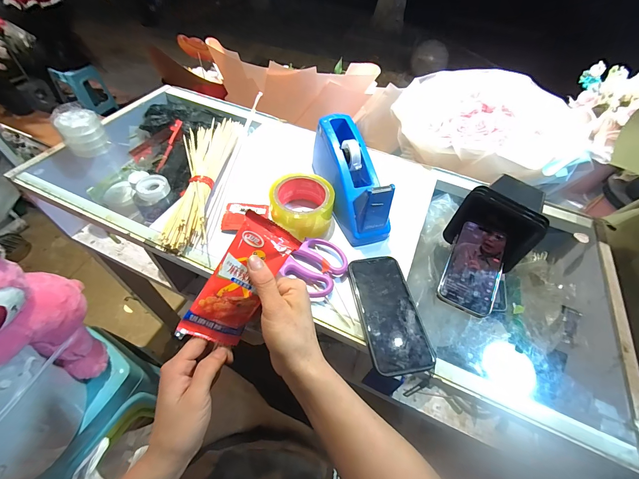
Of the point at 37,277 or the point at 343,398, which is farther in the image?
the point at 37,277

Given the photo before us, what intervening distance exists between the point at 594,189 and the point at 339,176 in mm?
1364

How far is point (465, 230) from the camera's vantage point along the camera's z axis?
449 mm

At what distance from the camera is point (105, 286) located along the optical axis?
3.787ft

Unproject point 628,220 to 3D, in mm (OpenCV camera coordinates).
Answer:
(609, -37, 564)

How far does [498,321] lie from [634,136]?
0.36 m

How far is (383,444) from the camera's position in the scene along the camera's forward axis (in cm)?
24.9

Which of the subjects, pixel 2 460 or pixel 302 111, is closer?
pixel 2 460

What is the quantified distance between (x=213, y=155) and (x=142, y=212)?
0.23 meters

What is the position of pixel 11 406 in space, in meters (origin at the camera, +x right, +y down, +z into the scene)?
(-0.454, 0.246, 0.421)

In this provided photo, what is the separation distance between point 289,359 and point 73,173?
0.60m

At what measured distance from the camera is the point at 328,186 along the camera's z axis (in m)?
0.46

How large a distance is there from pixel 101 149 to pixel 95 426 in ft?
1.85

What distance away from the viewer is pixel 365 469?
0.801 ft

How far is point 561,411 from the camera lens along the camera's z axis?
347 millimetres

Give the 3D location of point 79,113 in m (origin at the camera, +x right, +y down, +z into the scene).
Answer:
(-0.434, -0.227, 0.516)

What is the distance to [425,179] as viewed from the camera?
572 mm

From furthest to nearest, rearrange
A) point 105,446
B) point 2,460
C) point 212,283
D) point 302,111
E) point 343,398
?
1. point 302,111
2. point 105,446
3. point 2,460
4. point 212,283
5. point 343,398

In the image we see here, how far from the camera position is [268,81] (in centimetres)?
79.7

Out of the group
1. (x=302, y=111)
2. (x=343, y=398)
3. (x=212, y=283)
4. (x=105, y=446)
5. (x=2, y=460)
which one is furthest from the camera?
(x=302, y=111)

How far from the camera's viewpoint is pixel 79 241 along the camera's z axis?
630 millimetres

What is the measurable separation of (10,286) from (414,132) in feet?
2.80

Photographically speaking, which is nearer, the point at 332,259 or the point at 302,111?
the point at 332,259
